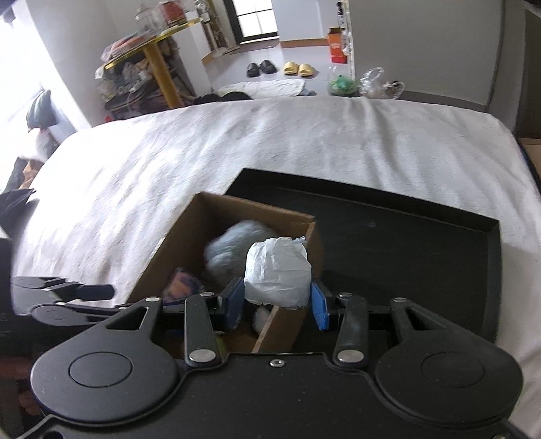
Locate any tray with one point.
<405, 236>

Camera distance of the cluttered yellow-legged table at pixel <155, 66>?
92.6cm.

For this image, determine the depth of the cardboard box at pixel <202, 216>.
30.2cm.

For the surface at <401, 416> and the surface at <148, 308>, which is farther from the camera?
The surface at <148, 308>.

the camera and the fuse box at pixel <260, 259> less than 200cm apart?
Not found.

